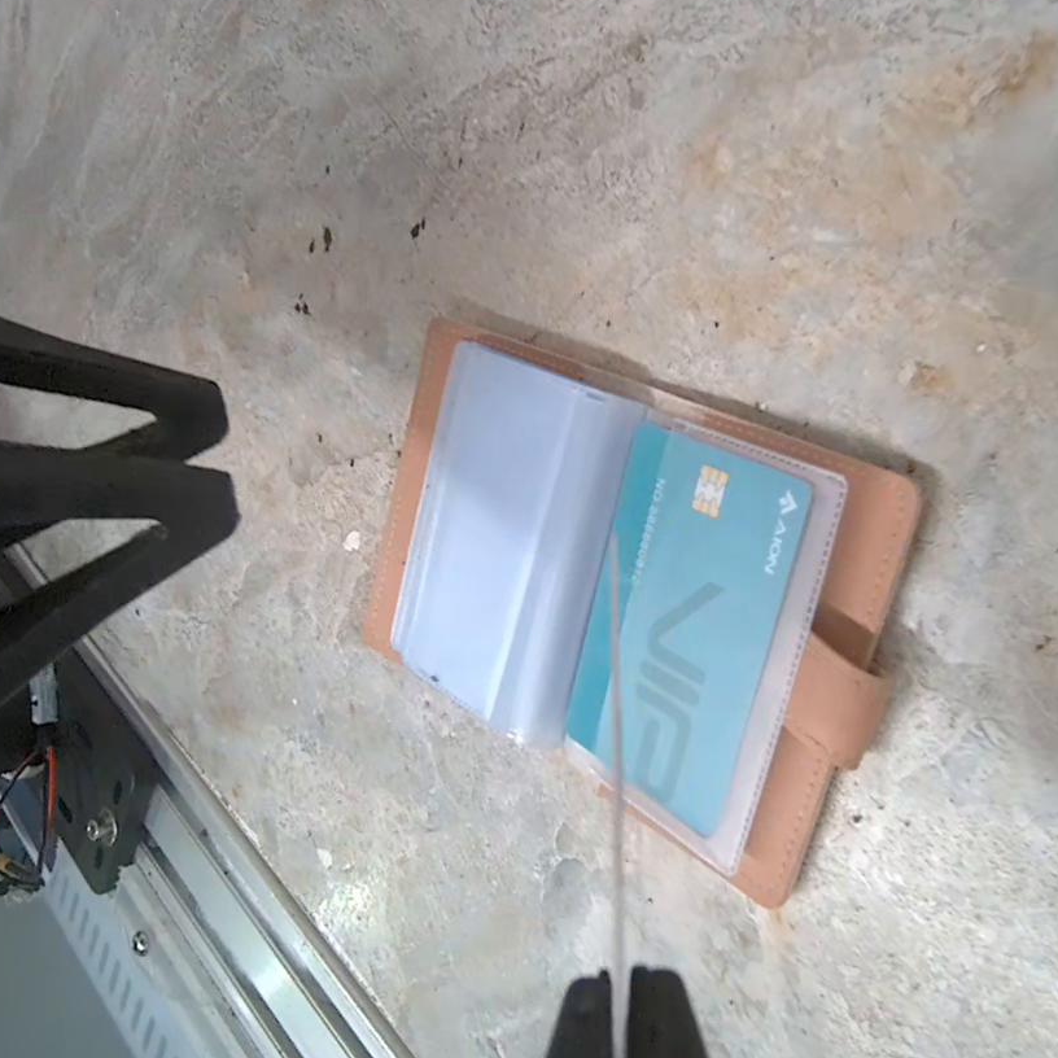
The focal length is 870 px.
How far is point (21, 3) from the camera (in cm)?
47.9
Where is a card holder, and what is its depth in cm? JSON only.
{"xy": [836, 703], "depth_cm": 20.2}
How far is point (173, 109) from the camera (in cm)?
38.9
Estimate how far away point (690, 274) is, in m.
0.241
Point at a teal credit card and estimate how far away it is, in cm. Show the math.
Pixel: (707, 514)
Edge pixels: (635, 786), (728, 453)
Size in the image = √((728 − 635)² + (786 − 453)²) = 346 px
True size ≈ 8.8 cm
Depth = focal length × true size / size in the image = 870 × 8.8 / 346 = 22.1 cm
